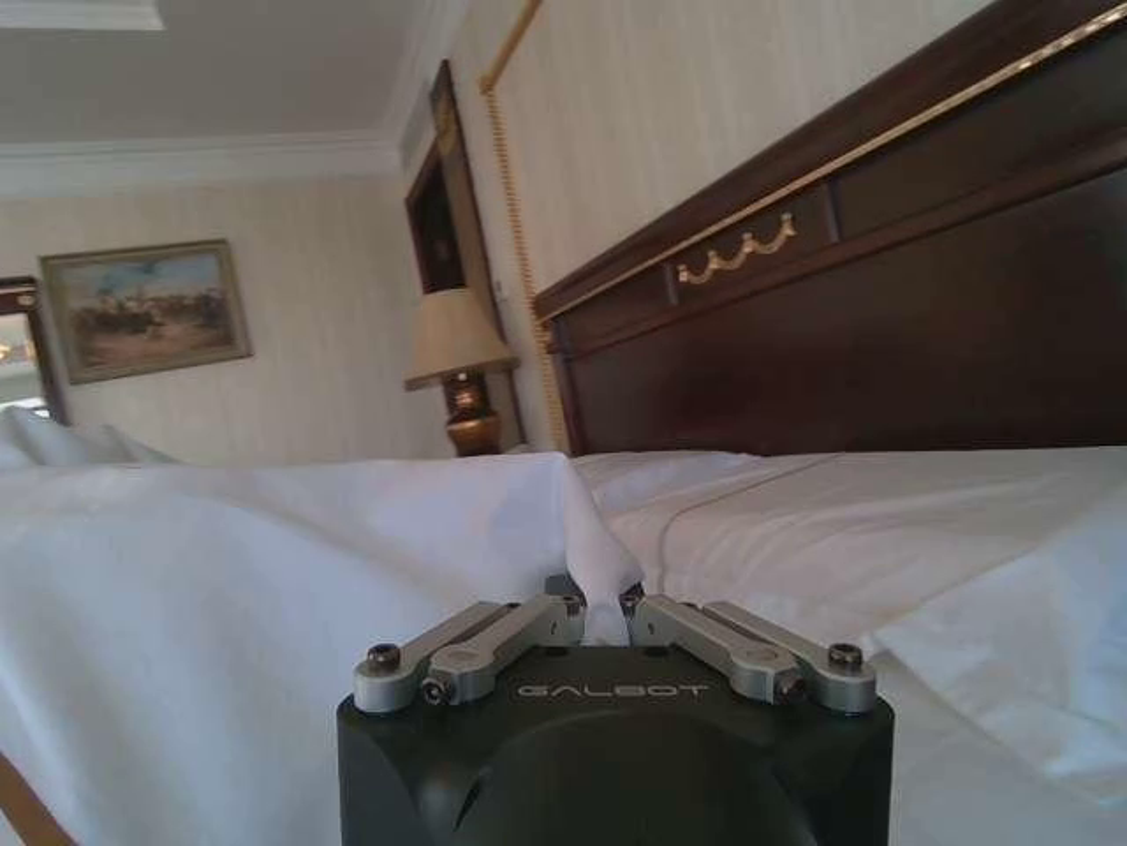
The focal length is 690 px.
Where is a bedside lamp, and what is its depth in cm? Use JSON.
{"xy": [460, 344], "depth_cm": 244.7}
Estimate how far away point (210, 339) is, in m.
3.41
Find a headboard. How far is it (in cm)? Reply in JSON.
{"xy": [902, 281], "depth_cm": 99.1}
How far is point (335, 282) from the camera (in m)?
3.65
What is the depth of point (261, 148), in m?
3.54
